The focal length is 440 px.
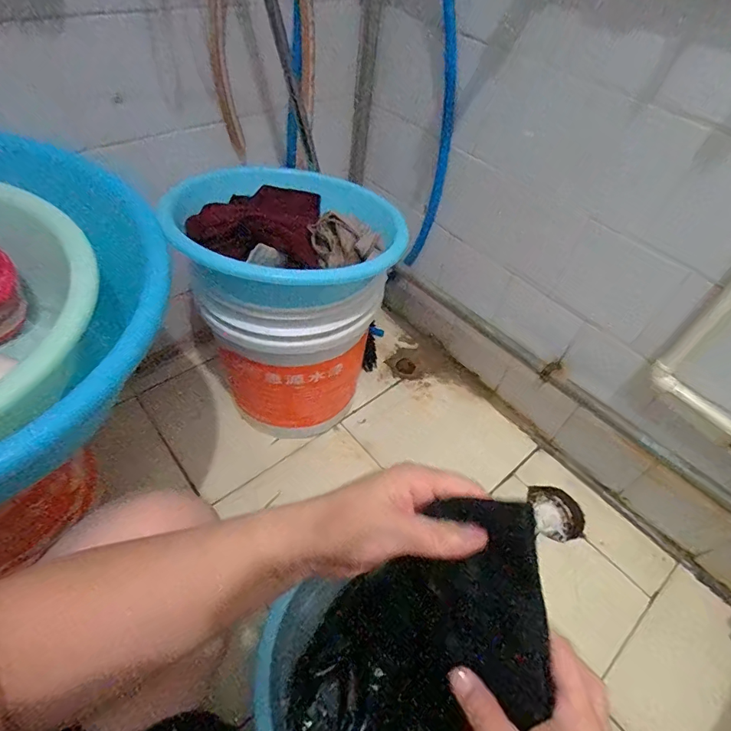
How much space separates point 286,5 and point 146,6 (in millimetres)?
206

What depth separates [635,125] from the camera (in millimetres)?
570

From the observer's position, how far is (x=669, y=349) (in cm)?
62.1

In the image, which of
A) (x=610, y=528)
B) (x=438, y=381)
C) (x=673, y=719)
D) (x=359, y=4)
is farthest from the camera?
(x=438, y=381)

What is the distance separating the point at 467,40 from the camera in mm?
645

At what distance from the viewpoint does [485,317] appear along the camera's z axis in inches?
35.45

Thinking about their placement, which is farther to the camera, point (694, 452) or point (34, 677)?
point (694, 452)

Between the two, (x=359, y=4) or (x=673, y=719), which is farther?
(x=359, y=4)

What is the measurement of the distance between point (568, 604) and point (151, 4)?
1.107m

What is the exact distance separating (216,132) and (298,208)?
197 mm

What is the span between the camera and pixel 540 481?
34.47 inches

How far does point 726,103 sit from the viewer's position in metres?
0.482

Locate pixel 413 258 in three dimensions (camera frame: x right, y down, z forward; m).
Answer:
(0.104, -0.232, 0.951)

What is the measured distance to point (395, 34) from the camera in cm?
74.3

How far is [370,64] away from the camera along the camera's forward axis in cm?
77.6

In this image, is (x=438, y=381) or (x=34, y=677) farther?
(x=438, y=381)

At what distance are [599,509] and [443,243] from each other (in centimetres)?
60.8

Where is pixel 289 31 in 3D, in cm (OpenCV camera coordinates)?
(-12.0, -52.8, 69.1)

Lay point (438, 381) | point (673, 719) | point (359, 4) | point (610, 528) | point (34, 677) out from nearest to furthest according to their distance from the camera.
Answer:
point (34, 677), point (673, 719), point (359, 4), point (610, 528), point (438, 381)

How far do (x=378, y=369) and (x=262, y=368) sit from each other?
35.0cm

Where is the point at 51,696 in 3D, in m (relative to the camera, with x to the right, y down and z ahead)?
(-0.173, 0.183, 0.242)

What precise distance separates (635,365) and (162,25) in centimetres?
85.8

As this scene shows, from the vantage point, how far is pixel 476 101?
0.697m
